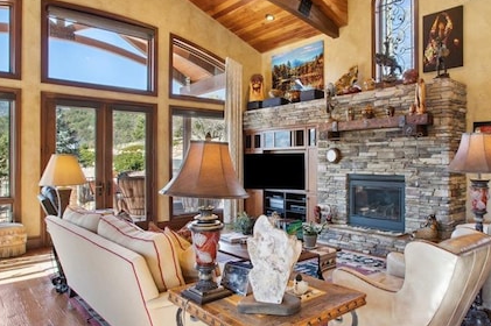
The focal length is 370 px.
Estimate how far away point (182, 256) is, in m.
2.520
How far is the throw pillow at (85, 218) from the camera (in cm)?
326.6
